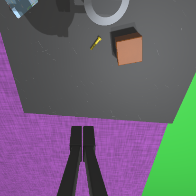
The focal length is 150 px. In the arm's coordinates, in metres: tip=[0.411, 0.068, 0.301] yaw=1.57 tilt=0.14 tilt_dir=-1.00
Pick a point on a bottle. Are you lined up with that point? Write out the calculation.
Bottle: at (106, 7)
Spot straight below the gripper: (95, 57)
Gap right in the picture ≈ 0.012 m
Gap up in the picture ≈ 0.091 m
Picture right, in the arm's axes = (cos(yaw), sin(yaw)) = (cos(1.57), sin(1.57)) = (0.001, 1.000)
Picture up, in the arm's axes = (-sin(yaw), cos(yaw)) = (-1.000, 0.001)
Move = gap right · picture right + gap up · picture up = 0.012 · (0.001, 1.000) + 0.091 · (-1.000, 0.001) = (-0.091, 0.012) m
Target = tip + move = (0.411, 0.068) + (-0.091, 0.012) = (0.320, 0.080) m
Distance to move = √((-0.091)² + 0.012²) = 0.092 m
Lined up (within 0.02 m)? 0.092 ≥ 0.02, so no
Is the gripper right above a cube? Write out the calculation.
Cube: at (129, 48)
Spot straight below the gripper: (95, 57)
Gap right in the picture ≈ 0.059 m
Gap up in the picture ≈ 0.029 m
Picture right, in the arm's axes = (cos(yaw), sin(yaw)) = (cos(1.57), sin(1.57)) = (0.001, 1.000)
Picture up, in the arm's axes = (-sin(yaw), cos(yaw)) = (-1.000, 0.001)
Move = gap right · picture right + gap up · picture up = 0.059 · (0.001, 1.000) + 0.029 · (-1.000, 0.001) = (-0.029, 0.059) m
Target = tip + move = (0.411, 0.068) + (-0.029, 0.059) = (0.382, 0.127) m
Distance to move = √((-0.029)² + 0.059²) = 0.066 m
Lined up (within 0.02 m)? 0.066 ≥ 0.02, so no
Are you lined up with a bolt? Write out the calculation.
Bolt: at (96, 42)
Spot straight below the gripper: (95, 57)
Gap right in the picture ≈ 0.000 m
Gap up in the picture ≈ 0.030 m
Picture right, in the arm's axes = (cos(yaw), sin(yaw)) = (cos(1.57), sin(1.57)) = (0.001, 1.000)
Picture up, in the arm's axes = (-sin(yaw), cos(yaw)) = (-1.000, 0.001)
Move = gap right · picture right + gap up · picture up = 0.000 · (0.001, 1.000) + 0.030 · (-1.000, 0.001) = (-0.030, 0.000) m
Target = tip + move = (0.411, 0.068) + (-0.030, 0.000) = (0.381, 0.068) m
Distance to move = √((-0.030)² + 0.000²) = 0.030 m
Lined up (within 0.02 m)? 0.030 ≥ 0.02, so no
